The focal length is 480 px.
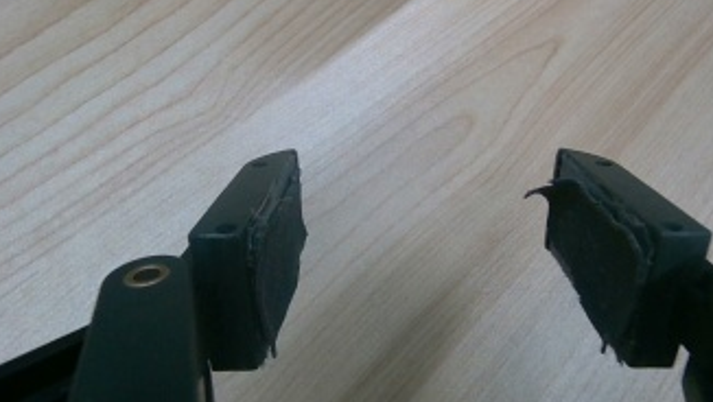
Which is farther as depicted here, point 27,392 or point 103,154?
point 103,154

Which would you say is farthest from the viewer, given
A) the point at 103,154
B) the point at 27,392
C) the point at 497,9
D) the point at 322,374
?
the point at 497,9

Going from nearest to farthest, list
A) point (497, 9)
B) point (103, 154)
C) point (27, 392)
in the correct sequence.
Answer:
point (27, 392)
point (103, 154)
point (497, 9)

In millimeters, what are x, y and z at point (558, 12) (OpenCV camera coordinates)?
(76, -71, 171)

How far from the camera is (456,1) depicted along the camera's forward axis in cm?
17.1

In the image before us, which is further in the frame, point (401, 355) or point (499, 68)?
point (499, 68)

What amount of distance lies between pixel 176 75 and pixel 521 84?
4.47 inches

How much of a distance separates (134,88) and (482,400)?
137mm

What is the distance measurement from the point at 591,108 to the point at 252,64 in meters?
0.114

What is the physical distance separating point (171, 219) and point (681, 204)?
0.504ft

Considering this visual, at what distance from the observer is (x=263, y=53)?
15.9 centimetres

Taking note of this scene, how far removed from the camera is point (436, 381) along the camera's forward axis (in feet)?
0.396

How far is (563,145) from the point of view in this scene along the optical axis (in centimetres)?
14.9

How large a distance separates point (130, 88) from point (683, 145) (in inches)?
7.11

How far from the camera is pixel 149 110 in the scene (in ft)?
0.490

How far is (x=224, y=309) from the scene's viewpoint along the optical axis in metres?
0.076

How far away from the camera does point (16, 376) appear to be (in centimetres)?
6.6

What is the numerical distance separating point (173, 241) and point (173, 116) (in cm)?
4.0

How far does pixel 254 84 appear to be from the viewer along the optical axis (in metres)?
0.154

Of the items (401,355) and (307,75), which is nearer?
(401,355)

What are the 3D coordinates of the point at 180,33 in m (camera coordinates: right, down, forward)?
(-0.058, -0.056, 0.161)

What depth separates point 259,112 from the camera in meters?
0.150

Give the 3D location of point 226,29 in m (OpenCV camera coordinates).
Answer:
(-0.044, -0.058, 0.162)
